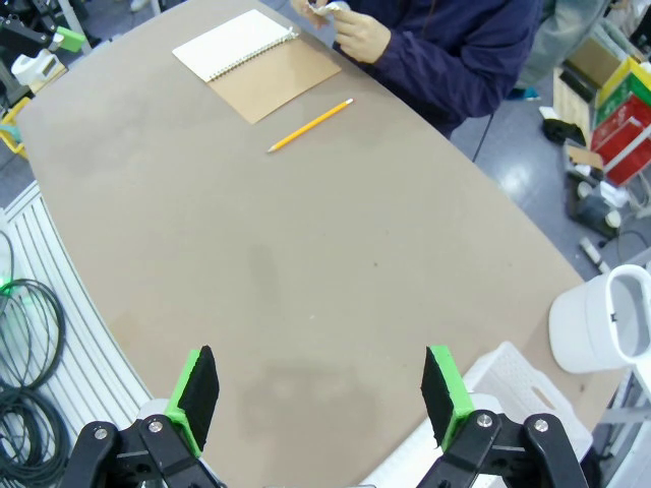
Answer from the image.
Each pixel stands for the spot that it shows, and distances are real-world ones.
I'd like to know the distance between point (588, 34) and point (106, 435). 212.8cm
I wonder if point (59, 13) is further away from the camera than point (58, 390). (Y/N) Y
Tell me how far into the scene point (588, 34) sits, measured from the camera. 125.3cm
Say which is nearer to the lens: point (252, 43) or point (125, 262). Point (125, 262)
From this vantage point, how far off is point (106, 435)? 8.0cm
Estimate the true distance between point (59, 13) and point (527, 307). 330.4cm
